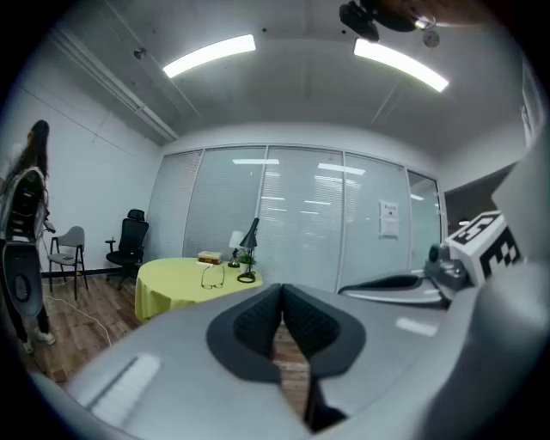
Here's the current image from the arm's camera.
Query: Depth of the spot at (x=261, y=200) from the viewer?
Result: 1.66 meters
Query: The spot at (x=232, y=142) is how far from the camera?
Result: 1.86 meters
Query: Tell me the distance between the camera and the spot at (x=186, y=253).
Result: 1.66 meters
Query: How far from the spot at (x=320, y=212) is the spot at (x=385, y=262)?
Result: 1.13 meters
Query: How far away from the viewer does the spot at (x=320, y=212) sit?
Result: 1.56 meters
Query: The spot at (x=350, y=275) closer than 2 meters to the lens?
Result: Yes
Query: So how far away from us is the spot at (x=363, y=235) in this picture?
Result: 1.46 meters
